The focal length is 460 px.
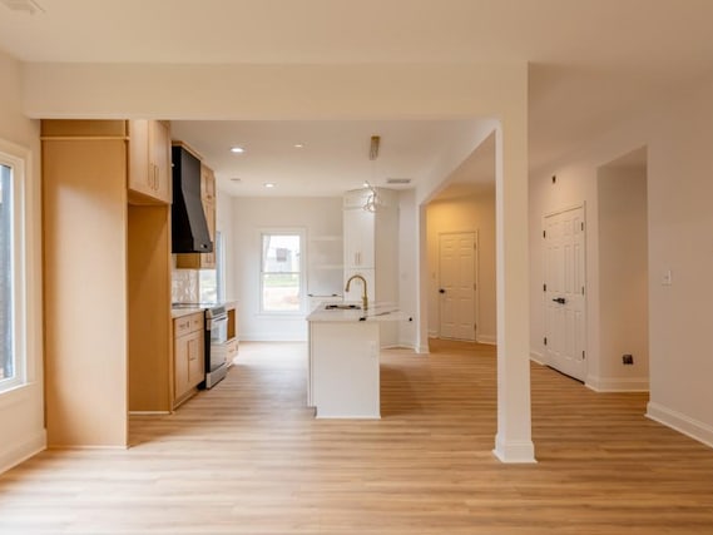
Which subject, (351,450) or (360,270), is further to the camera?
(360,270)

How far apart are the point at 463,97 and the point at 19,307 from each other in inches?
135

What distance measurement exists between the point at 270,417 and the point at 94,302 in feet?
5.80

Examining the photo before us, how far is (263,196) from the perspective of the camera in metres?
8.56

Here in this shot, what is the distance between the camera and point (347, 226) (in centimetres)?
786

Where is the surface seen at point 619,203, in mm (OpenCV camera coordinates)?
(2858, -694, 4986)

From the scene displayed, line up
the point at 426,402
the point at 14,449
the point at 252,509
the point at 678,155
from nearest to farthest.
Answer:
the point at 252,509 < the point at 14,449 < the point at 678,155 < the point at 426,402

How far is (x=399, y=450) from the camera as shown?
3.34m

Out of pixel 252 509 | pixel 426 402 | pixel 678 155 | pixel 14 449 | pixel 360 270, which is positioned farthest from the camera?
pixel 360 270

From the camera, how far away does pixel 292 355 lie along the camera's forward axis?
7.20 meters

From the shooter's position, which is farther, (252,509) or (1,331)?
(1,331)

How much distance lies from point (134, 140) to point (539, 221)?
515 cm

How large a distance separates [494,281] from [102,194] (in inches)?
258

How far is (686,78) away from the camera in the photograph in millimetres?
3485

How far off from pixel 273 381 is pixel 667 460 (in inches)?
153

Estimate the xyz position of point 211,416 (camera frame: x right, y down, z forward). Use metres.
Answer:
(-1.33, 1.36, 4.14)

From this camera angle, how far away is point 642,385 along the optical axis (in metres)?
4.98

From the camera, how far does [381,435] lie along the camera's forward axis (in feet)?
12.0

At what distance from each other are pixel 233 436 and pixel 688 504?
3.03 metres

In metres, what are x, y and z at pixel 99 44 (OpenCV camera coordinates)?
(-1.63, -1.42, 2.87)

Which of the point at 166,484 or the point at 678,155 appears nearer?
the point at 166,484

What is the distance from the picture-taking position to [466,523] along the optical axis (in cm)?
238

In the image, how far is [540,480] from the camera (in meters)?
2.85
